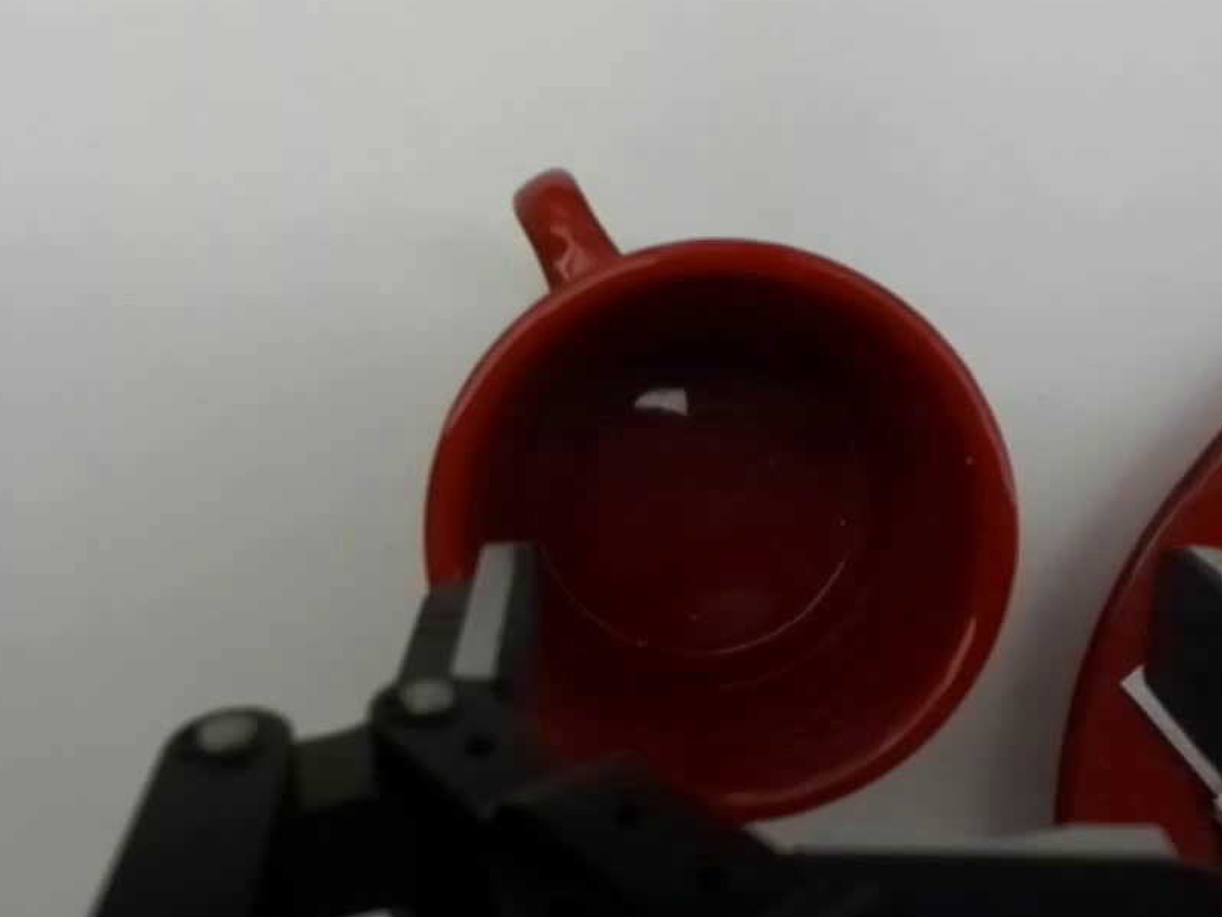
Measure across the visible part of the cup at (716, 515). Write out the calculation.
Physical size ≈ 9.1 cm
Opposite edges: (446, 426), (1003, 611)
Apparent size = √((1003 − 446)² + (611 − 426)²) = 587 px
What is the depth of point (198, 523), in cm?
25.8
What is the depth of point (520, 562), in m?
0.15
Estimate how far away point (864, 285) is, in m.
0.17
